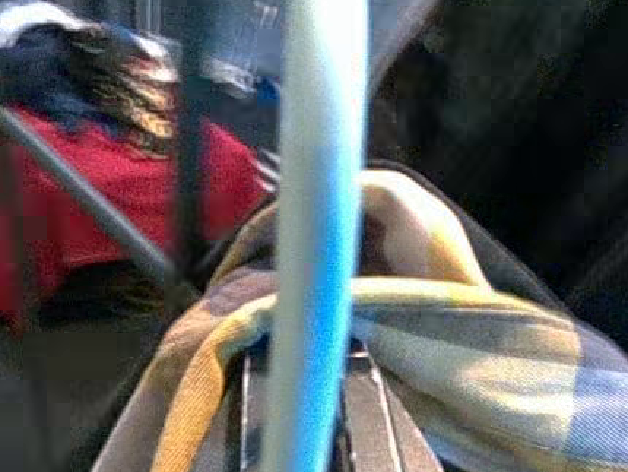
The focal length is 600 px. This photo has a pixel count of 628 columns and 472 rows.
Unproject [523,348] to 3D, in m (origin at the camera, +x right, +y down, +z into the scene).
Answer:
(0.035, 0.019, 0.102)

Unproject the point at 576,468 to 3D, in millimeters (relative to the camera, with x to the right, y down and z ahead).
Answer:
(40, 36, 93)

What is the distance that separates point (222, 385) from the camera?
8.6 cm

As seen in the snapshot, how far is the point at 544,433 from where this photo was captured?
0.10 meters

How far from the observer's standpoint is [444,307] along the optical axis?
0.335 feet

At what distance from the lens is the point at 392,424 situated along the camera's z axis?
3.09 inches

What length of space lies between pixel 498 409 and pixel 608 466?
0.02m

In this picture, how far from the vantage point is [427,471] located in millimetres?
74

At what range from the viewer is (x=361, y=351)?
0.305ft

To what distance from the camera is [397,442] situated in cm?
7.6

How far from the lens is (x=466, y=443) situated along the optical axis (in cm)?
10.9

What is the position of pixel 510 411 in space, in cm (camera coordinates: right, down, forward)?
(3.2, 2.9, 9.9)

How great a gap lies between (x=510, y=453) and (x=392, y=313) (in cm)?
3.2

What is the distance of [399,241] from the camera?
12.1 cm

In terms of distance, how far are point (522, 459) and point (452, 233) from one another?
0.141 ft
